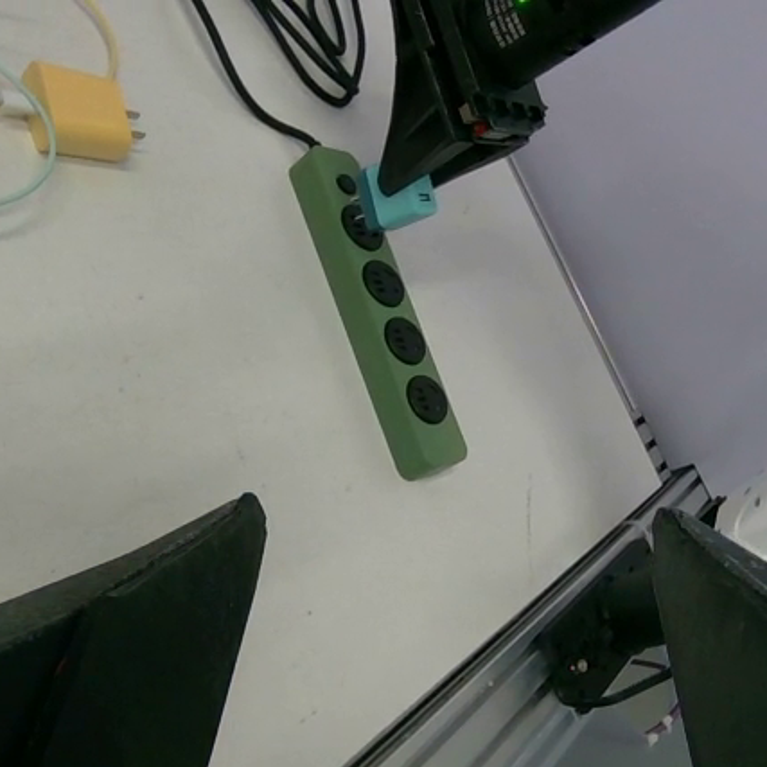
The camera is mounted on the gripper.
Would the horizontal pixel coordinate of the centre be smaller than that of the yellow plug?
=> no
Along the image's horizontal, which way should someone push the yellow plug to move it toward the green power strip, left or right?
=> right
